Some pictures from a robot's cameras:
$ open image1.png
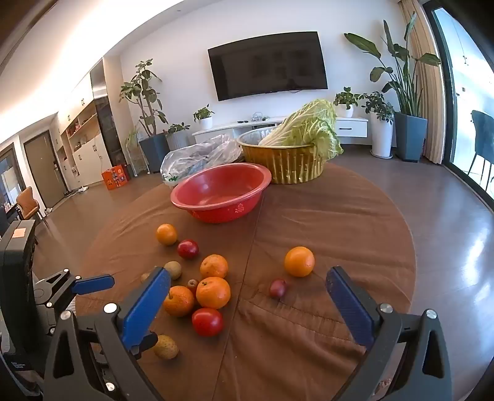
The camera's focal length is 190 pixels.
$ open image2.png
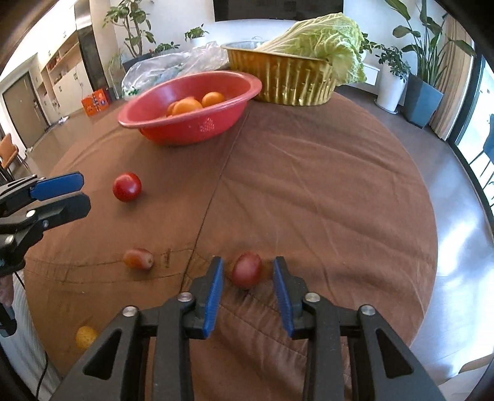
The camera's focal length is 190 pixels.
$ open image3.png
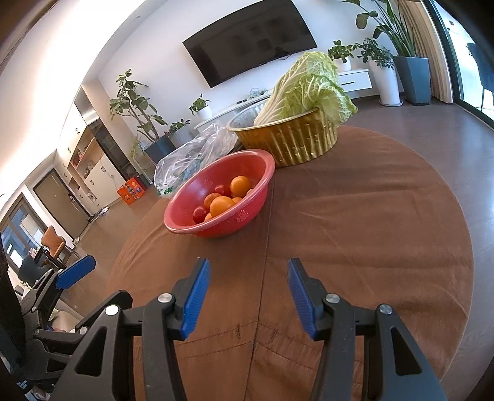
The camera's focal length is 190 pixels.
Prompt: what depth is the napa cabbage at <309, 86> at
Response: 0.21 m

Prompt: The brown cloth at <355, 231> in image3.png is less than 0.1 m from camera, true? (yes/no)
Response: No

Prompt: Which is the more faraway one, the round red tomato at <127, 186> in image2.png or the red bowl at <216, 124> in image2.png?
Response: The red bowl

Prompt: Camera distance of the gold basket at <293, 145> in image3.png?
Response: 0.30 m

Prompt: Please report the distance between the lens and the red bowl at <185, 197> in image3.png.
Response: 0.34 m

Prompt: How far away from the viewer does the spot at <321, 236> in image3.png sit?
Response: 0.20 m

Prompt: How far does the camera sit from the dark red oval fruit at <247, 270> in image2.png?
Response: 0.11 m

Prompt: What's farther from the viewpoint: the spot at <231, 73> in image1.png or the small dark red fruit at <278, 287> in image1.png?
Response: The spot at <231, 73> in image1.png

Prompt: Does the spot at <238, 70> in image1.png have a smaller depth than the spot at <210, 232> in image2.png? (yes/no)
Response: No

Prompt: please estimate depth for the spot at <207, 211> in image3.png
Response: 0.31 m

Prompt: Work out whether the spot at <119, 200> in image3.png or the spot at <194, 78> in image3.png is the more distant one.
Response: The spot at <119, 200> in image3.png

